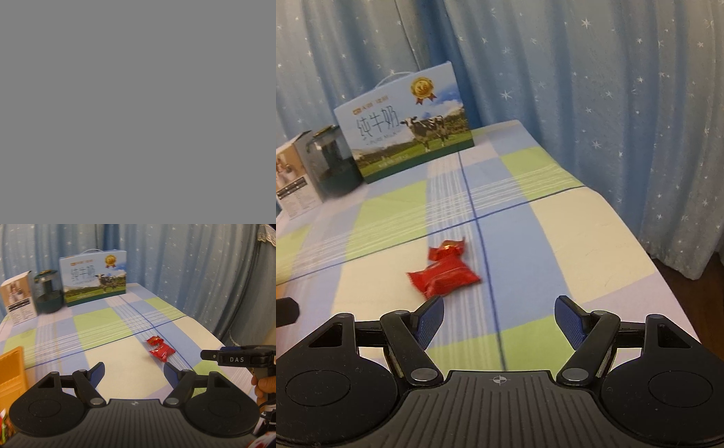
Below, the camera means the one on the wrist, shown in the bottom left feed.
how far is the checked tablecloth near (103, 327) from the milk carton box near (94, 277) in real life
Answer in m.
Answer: roughly 0.228 meters
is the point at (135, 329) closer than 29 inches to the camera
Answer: yes
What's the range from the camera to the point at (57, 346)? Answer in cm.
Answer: roughly 31.1 centimeters
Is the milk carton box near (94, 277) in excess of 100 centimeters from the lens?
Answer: no
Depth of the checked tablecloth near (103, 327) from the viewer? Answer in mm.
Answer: roughly 383 millimeters
